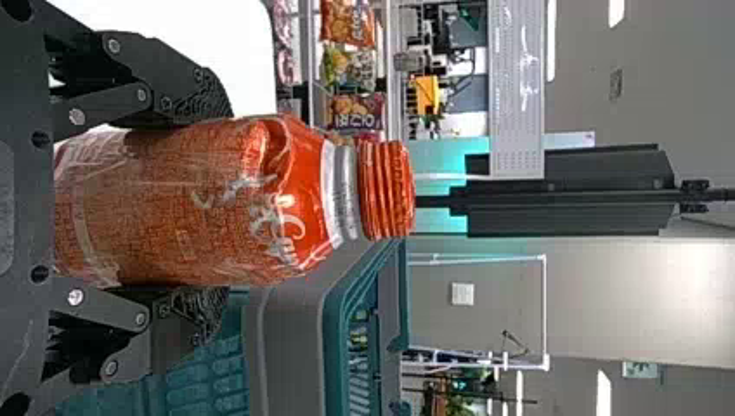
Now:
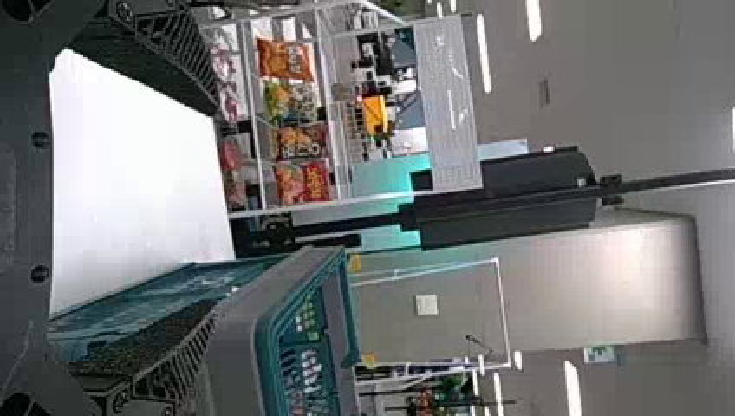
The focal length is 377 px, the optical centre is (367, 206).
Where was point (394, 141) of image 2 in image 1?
[443, 124]
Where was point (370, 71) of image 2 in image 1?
[426, 50]
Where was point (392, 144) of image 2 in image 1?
[440, 127]
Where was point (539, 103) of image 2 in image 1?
[609, 95]
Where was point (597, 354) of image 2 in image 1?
[637, 369]
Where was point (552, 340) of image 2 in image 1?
[592, 349]
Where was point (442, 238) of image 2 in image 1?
[493, 227]
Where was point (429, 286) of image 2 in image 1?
[467, 275]
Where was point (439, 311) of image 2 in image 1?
[475, 302]
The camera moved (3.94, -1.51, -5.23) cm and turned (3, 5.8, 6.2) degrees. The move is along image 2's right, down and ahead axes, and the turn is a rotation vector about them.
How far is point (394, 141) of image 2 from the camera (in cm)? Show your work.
Same point in image 1: (443, 124)
Lens distortion: small
Corrected for the turn = (443, 124) rotated by (-3, -5.8, -6.2) degrees = (395, 140)
Parallax in x = 395 - 394 = 1 px, too small to triangulate
Estimated depth ~ 920.2 cm
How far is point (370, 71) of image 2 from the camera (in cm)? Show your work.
Same point in image 1: (426, 50)
Lens distortion: small
Corrected for the turn = (426, 50) rotated by (-3, -5.8, -6.2) degrees = (371, 71)
Parallax in x = 371 - 370 = 1 px, too small to triangulate
Estimated depth ~ 922.0 cm
